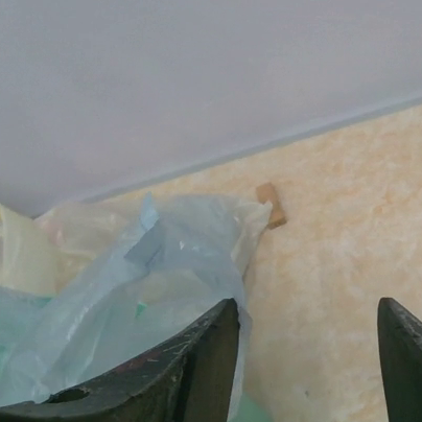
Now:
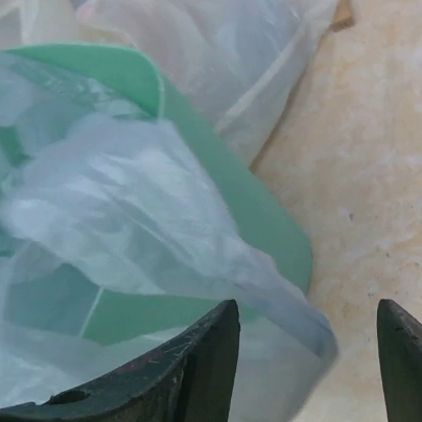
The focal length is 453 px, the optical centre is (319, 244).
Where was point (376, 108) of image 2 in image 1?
[315, 292]
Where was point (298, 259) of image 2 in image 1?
out of view
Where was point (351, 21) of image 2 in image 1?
[284, 220]
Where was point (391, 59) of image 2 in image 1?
[321, 250]
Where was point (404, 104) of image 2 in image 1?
[338, 288]
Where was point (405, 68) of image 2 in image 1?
[334, 257]
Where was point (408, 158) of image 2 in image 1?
[349, 334]
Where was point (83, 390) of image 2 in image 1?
on the gripper
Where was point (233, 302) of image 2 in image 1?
on the gripper
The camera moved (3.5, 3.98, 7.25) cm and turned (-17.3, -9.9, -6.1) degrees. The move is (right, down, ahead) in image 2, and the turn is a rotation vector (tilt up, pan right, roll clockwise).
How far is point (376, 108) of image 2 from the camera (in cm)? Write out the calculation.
Same point in image 1: (315, 292)
Lens distortion: small
Corrected for the turn = (315, 292) rotated by (17.3, 9.9, 6.1) degrees = (397, 157)
Parallax in y = 157 - 108 = 49 px
Pixels from centre = 157 - 244 = -87 px
Depth = (focal length × move down - pixels from centre × move ahead) / parallax = (453 × 3.98 - (-87) × 7.25) / 49 = (1802.94 - (-630.75)) / 49 = 2433.69 / 49 = 49.7 cm
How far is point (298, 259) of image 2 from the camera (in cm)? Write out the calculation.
Same point in image 1: out of view, so can't triangulate
Depth by eye ≈ 41.3 cm
